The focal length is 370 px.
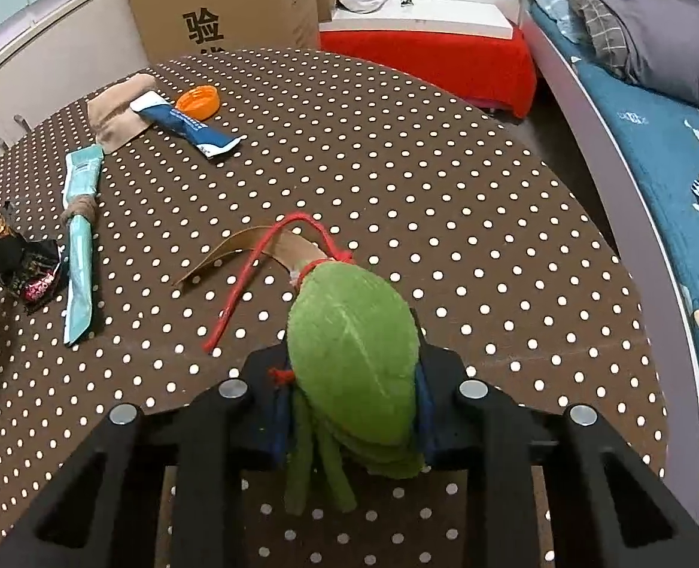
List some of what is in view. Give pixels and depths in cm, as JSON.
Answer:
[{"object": "red-and-white bench", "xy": [430, 39], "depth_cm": 99.8}]

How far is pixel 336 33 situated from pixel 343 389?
127.2 centimetres

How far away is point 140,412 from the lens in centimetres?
7.2

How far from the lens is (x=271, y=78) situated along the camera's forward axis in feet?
0.773

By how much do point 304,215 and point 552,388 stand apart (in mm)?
126

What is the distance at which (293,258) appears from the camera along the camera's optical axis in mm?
152

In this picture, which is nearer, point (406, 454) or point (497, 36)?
point (406, 454)

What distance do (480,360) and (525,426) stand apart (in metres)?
0.058

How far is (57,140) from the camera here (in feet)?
0.770

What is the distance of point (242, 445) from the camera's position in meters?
0.071

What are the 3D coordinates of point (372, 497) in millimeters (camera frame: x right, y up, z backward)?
(7, -70, -105)

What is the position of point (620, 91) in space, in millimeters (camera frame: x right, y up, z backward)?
(720, 473, -674)

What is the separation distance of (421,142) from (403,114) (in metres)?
0.028

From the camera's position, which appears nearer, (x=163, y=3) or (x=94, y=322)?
(x=94, y=322)

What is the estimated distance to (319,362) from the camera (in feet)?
0.297

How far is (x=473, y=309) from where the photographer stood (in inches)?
5.34

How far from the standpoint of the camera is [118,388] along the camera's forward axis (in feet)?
0.418

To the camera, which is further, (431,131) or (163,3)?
(163,3)
